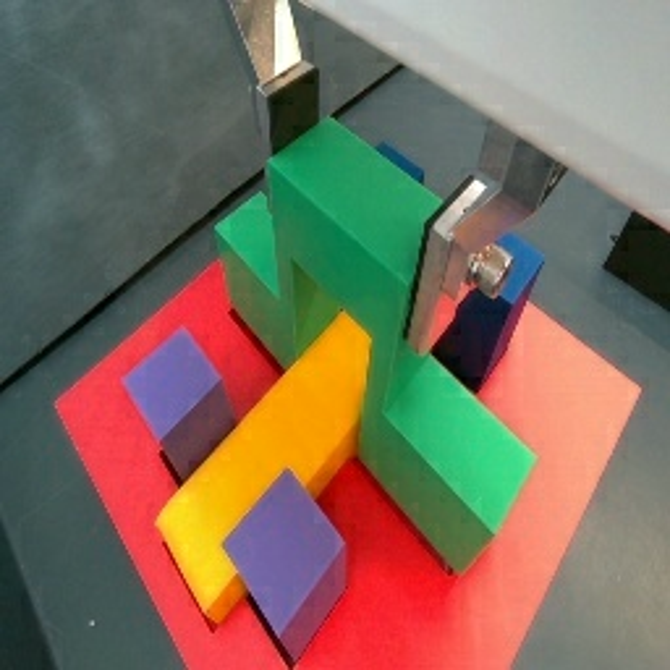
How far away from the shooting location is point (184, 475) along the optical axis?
0.182 m

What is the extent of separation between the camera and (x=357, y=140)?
0.523ft

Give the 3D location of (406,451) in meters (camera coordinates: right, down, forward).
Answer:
(0.033, 0.035, 0.170)

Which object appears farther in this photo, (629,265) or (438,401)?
(629,265)

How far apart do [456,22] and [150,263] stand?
337 mm

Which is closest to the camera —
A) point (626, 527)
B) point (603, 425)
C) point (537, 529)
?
point (537, 529)

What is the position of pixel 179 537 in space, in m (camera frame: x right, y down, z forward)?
(-0.060, 0.060, 0.164)

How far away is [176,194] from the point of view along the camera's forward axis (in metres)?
0.352

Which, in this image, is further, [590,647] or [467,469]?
[590,647]

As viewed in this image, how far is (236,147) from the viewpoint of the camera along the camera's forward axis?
37.7cm

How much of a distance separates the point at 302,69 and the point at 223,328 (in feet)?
0.435

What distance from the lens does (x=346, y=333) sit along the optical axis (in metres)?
0.209

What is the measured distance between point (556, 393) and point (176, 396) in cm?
19.2

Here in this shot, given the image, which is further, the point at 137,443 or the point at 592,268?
the point at 592,268

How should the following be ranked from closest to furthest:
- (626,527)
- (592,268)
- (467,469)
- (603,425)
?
(467,469) < (603,425) < (626,527) < (592,268)

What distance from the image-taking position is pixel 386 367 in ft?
0.501

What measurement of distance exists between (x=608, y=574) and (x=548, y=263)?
0.182m

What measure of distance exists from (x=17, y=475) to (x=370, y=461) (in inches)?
9.44

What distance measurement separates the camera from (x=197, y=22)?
0.355 meters

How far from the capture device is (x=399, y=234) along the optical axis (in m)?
0.135

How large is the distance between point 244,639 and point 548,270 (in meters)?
0.300

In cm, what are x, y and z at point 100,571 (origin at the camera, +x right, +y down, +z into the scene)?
(-13.4, 10.4, 23.9)

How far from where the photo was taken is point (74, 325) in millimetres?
327
